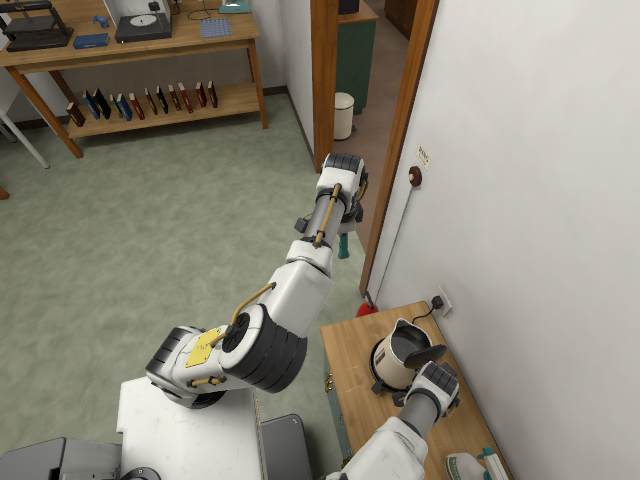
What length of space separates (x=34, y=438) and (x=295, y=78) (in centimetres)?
311.5

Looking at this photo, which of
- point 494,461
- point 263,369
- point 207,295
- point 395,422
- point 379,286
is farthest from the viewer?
point 207,295

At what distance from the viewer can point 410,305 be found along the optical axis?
1.175 metres

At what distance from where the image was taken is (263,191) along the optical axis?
2696 millimetres

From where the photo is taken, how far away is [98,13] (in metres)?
2.633

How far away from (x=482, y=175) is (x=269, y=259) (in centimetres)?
173.9

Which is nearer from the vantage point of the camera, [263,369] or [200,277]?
[263,369]

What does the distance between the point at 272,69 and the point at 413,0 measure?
2227mm

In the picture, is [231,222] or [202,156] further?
[202,156]

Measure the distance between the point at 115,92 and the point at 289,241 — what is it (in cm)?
249.2

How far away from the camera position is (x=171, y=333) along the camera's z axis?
575mm

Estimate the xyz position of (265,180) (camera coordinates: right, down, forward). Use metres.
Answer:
(-0.480, -0.524, 2.775)

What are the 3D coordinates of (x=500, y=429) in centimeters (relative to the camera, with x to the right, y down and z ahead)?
(51.2, 53.8, 89.4)

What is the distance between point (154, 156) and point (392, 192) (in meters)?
2.575

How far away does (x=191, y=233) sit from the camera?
7.981 ft

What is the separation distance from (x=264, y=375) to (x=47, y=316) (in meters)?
2.415

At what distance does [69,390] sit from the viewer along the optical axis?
1.779m

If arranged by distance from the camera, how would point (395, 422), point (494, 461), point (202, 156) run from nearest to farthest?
1. point (395, 422)
2. point (494, 461)
3. point (202, 156)

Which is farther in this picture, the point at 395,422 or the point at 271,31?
the point at 271,31

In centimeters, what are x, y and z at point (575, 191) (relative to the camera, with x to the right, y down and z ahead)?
(43.4, -8.2, 53.5)

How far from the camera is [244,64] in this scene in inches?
128.94

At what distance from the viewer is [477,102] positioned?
71.6 centimetres

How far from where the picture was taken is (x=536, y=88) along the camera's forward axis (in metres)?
0.566
